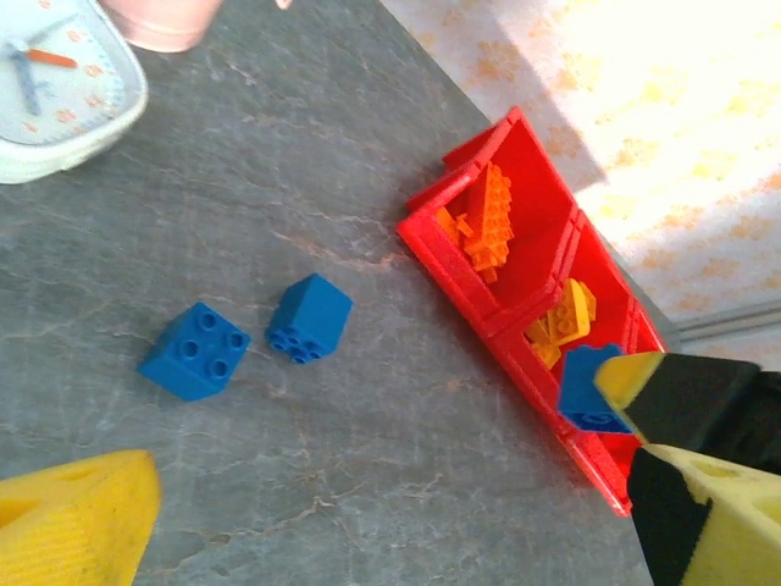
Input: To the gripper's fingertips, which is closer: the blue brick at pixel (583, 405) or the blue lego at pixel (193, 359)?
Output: The blue lego
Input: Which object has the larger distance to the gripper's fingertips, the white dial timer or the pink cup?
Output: The pink cup
